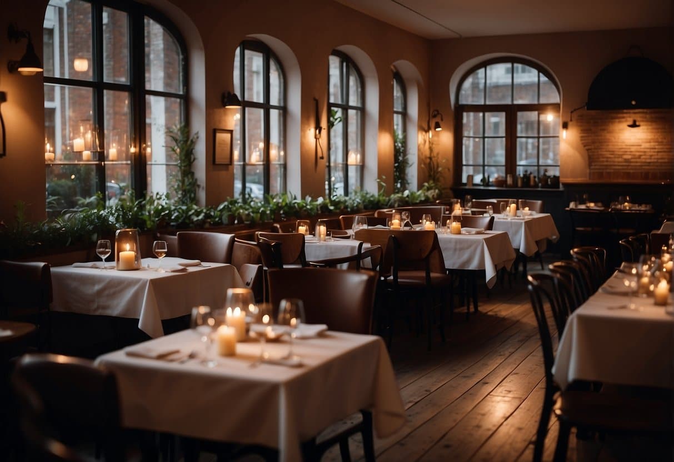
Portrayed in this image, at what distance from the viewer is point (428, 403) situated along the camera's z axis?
4.74m

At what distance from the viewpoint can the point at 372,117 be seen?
39.2 feet

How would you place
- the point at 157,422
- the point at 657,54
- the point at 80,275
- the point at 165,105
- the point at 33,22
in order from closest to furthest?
the point at 157,422, the point at 80,275, the point at 33,22, the point at 165,105, the point at 657,54

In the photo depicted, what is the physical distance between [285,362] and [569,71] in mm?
11333

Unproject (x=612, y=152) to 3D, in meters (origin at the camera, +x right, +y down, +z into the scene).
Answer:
(4.47, -1.27, 12.73)

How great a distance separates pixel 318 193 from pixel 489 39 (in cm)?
483

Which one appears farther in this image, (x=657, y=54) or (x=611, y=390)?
(x=657, y=54)

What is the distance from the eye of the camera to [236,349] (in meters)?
2.76

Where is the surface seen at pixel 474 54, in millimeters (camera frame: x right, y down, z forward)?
(2333, -2987, 13297)

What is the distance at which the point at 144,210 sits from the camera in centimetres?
703

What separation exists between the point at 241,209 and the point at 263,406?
5501 millimetres

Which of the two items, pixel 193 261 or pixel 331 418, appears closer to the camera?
pixel 331 418

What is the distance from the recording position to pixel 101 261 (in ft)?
18.8

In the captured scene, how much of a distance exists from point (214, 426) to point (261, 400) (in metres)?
0.21

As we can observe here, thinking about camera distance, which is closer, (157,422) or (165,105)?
(157,422)

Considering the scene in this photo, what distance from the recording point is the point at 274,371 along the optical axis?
249 centimetres

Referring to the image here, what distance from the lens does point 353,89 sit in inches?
463

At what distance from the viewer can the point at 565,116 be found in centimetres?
1284

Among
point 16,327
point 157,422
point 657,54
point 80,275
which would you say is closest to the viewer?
point 157,422

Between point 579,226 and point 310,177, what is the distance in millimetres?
4673

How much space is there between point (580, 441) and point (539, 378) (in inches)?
47.2

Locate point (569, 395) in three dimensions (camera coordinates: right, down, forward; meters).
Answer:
(0.99, 0.70, 3.36)

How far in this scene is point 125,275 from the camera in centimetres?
479
